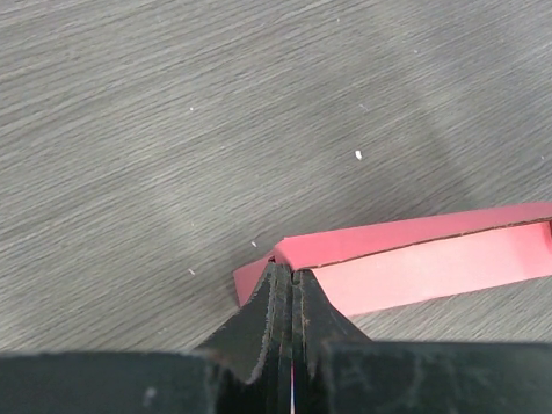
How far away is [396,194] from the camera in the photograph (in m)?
0.263

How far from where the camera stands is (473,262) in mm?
177

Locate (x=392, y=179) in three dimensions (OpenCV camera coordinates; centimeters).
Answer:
(6.8, -1.6, 26.5)

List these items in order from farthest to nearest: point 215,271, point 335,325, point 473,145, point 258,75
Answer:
point 473,145, point 258,75, point 215,271, point 335,325

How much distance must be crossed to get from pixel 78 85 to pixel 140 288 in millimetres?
105

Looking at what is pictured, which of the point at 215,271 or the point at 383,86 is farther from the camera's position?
the point at 383,86

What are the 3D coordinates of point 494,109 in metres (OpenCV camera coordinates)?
(0.143, -0.064, 0.291)

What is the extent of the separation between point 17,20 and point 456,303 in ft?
0.908

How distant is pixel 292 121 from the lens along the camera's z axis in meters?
0.256

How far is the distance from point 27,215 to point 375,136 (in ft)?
0.612

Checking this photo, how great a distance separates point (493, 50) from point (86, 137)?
25.9 centimetres

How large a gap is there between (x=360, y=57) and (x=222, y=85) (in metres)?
0.086

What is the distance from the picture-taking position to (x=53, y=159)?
0.224 m

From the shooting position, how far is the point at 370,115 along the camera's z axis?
26.9 cm

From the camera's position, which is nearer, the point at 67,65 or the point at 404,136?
the point at 67,65

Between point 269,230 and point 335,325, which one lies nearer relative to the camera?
point 335,325

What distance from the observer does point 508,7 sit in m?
0.310

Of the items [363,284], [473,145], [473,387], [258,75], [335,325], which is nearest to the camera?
[473,387]

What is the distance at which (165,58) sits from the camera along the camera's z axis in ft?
0.806

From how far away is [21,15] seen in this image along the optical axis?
0.763 feet

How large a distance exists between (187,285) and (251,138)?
85mm

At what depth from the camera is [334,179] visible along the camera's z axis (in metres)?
0.256

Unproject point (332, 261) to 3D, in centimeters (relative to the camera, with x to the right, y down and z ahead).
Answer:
(1.8, 1.7, 14.4)
